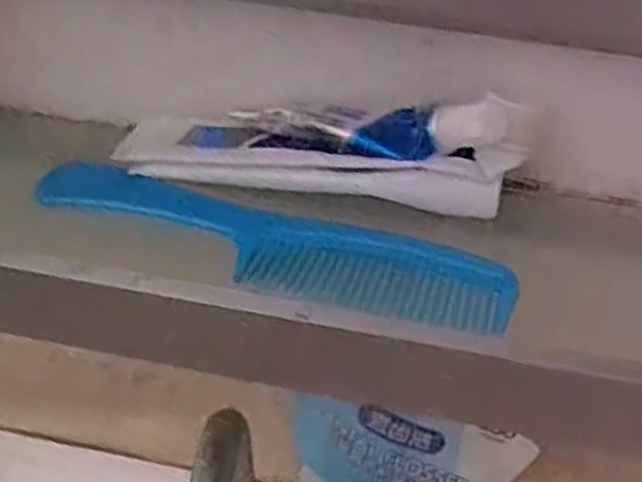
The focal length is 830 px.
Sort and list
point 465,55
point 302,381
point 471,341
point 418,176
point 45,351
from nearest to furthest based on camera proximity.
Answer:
point 471,341 → point 418,176 → point 465,55 → point 302,381 → point 45,351

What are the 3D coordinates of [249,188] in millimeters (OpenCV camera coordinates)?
(-31, -23, 370)

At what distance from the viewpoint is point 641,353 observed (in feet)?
1.205

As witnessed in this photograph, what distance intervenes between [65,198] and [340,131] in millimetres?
124

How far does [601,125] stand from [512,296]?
110mm

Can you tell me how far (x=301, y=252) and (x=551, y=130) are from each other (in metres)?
0.135

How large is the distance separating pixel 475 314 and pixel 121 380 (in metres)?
0.333

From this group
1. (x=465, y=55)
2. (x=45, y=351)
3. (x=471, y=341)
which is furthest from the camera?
(x=45, y=351)

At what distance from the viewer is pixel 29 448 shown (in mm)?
636

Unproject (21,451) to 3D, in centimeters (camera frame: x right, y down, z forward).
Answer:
(-22.4, 15.8, 63.3)

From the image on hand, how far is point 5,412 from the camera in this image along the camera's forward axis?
1.966 ft

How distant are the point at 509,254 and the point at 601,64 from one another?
0.097 metres

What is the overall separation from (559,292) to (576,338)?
0.072 ft

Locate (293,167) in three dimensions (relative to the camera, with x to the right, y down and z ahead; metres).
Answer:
(-0.012, -0.032, 0.364)

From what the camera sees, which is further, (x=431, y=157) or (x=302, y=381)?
(x=302, y=381)

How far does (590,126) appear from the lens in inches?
15.06

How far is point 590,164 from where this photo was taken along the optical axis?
384 millimetres

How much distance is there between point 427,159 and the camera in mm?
341

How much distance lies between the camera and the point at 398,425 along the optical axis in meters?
0.468

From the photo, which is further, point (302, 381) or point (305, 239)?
point (302, 381)

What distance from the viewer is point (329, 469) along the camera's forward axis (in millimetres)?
509

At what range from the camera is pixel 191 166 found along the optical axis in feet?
1.221
